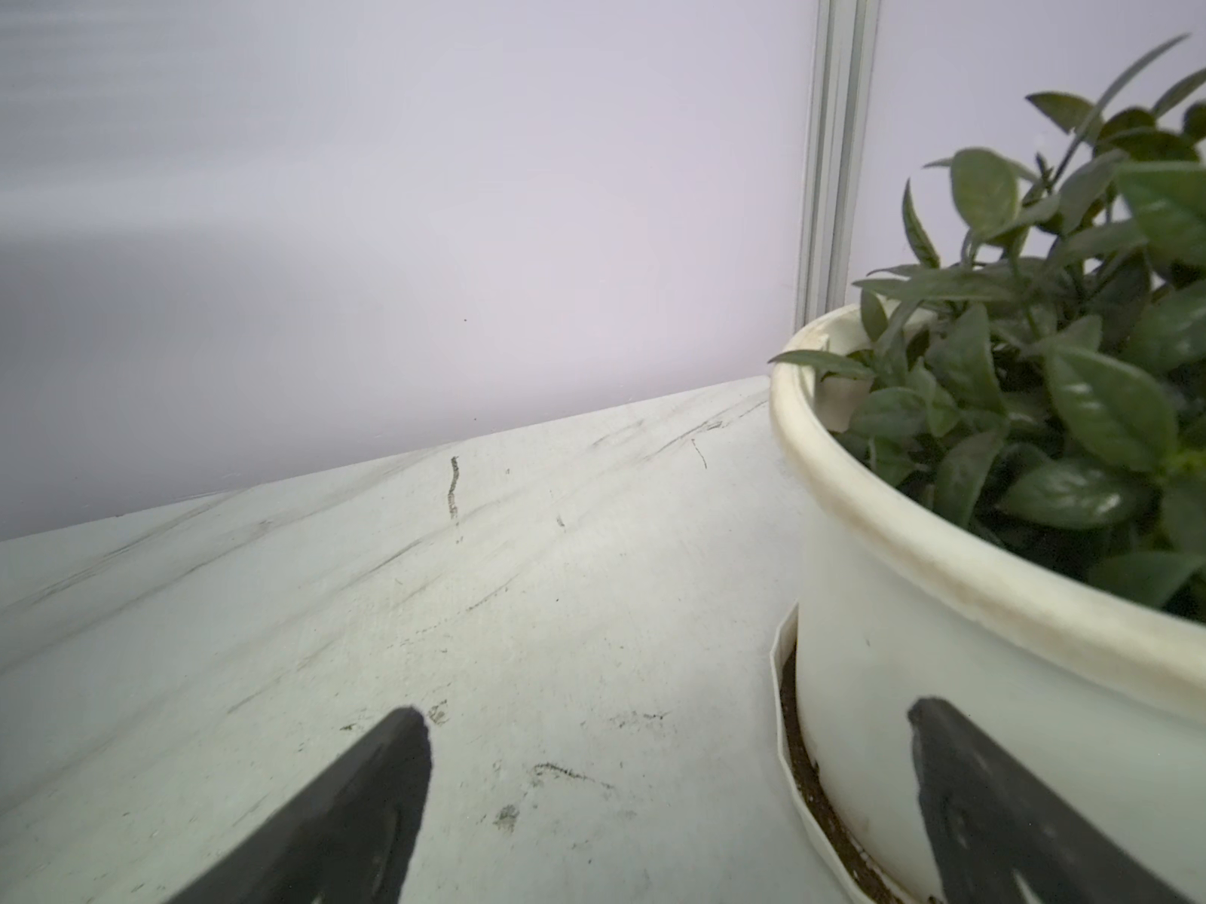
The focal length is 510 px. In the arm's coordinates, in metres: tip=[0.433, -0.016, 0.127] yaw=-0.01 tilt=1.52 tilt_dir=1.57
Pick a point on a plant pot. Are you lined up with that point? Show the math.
Plant pot: at (1044, 689)
Where the gripper would land, going straight down: below the image
Gap right in the image ≈ 0.068 m
Gap up in the image ≈ 0.000 m
Image right, in the arm's axes = (cos(yaw), sin(yaw)) = (cos(-0.01), sin(-0.01)) = (1.000, -0.010)
Image up, in the arm's axes = (-sin(yaw), cos(yaw)) = (0.010, 1.000)
Move = gap right · image right + gap up · image up = 0.068 · (1.000, -0.010) + 0.000 · (0.010, 1.000) = (0.068, -0.001) m
Goal = tip + move = (0.433, -0.016) + (0.068, -0.001) = (0.501, -0.017) m
Distance to move = √(0.068² + (-0.001)²) = 0.068 m
Lined up (within 0.02 m)? 0.068 ≥ 0.02, so no
